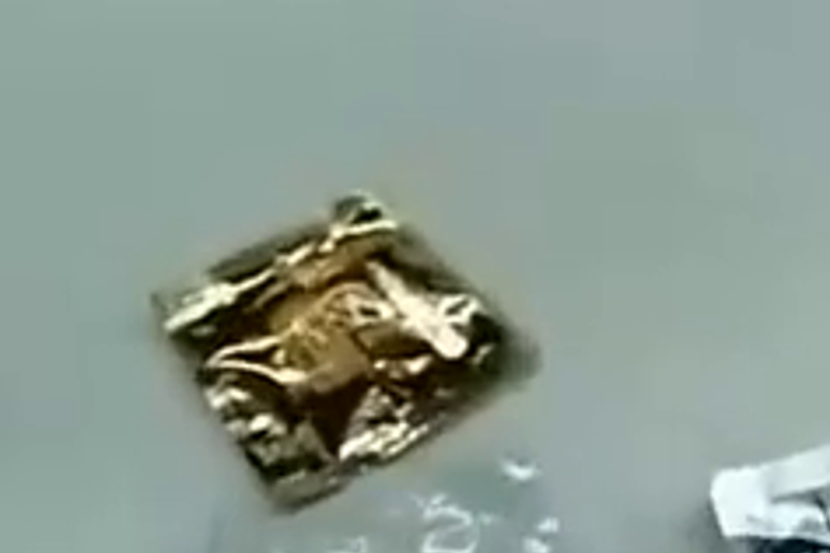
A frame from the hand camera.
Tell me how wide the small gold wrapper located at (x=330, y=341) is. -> 6.2 cm
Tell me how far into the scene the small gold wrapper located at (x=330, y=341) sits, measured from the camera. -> 16.2 cm
